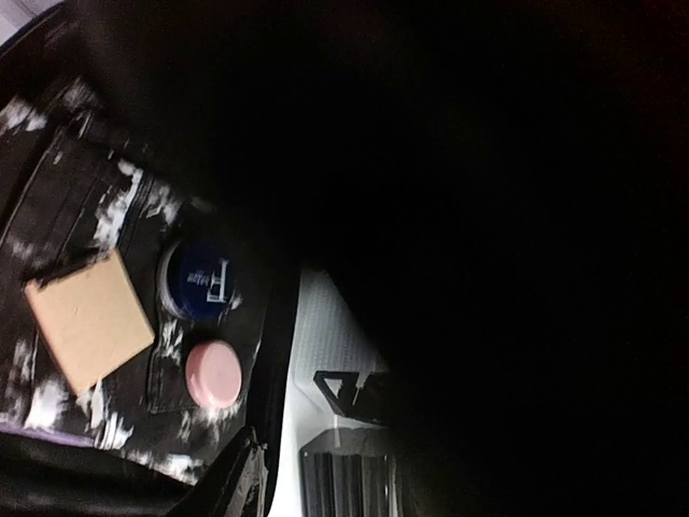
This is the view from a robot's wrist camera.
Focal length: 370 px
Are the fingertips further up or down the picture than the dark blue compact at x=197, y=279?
Down.
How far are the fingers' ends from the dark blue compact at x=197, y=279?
Approximately 7.6 inches.
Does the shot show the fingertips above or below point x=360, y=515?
Above.
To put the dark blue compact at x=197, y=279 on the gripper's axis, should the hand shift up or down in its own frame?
Down.
